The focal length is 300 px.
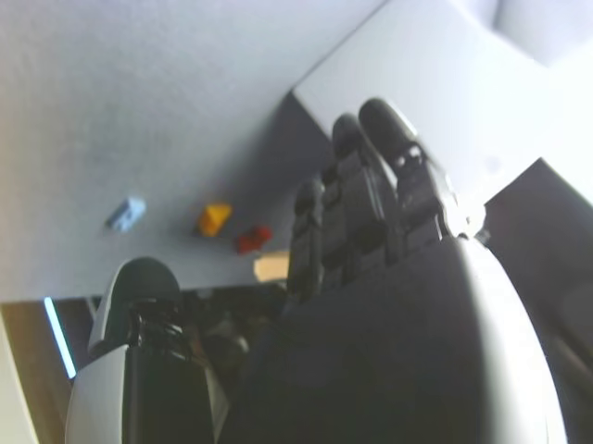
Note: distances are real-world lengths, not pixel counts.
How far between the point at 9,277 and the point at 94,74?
0.729ft

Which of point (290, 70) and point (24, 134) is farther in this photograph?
point (290, 70)

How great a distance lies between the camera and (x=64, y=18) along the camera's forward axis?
0.496 ft

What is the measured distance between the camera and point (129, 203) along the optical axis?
278mm

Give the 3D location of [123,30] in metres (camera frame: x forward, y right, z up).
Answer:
(0.170, -0.110, 0.117)

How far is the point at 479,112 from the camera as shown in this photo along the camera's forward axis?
0.215m

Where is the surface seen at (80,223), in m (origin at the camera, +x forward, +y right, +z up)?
(0.270, -0.211, 0.011)

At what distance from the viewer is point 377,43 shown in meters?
0.251

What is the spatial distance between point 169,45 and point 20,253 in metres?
0.224

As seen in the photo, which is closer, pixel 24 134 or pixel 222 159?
pixel 24 134

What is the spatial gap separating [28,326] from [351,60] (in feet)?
2.079

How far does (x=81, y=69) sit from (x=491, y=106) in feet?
0.862

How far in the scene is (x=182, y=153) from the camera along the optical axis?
26.9 cm

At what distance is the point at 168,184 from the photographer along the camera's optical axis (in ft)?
0.956

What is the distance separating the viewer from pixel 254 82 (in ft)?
0.817

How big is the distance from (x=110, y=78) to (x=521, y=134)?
268 mm

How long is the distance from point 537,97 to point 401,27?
0.118 metres

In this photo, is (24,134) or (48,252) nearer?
(24,134)

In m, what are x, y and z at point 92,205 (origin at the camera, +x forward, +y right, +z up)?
(0.262, -0.194, 0.026)

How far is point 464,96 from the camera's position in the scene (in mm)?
220

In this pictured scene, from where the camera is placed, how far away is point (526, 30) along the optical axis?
1.175 feet
